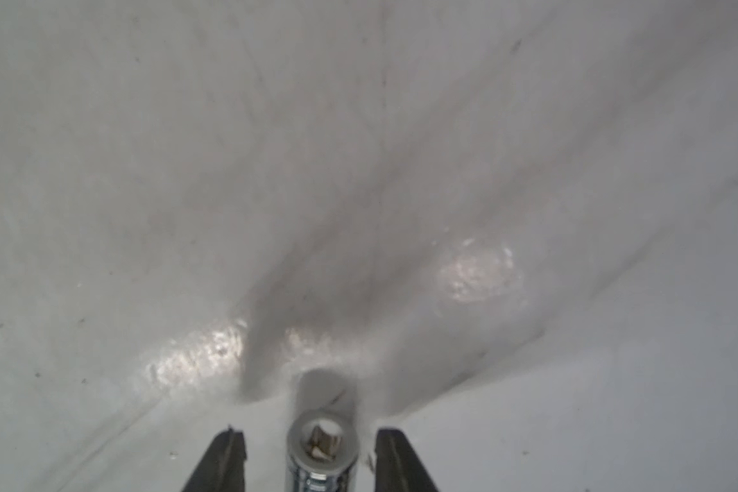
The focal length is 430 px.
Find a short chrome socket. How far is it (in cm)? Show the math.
Location: (319, 479)
Edges: (286, 474), (355, 476)
Size in pixels = √((355 − 286)² + (476 − 474)²) = 69 px
Real size ≈ 1.5 cm
Depth = focal length × real size / size in pixels = 430 × 1.5 / 69 = 9.3 cm
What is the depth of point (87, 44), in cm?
7.7
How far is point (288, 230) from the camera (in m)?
0.088
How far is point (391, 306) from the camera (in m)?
0.092
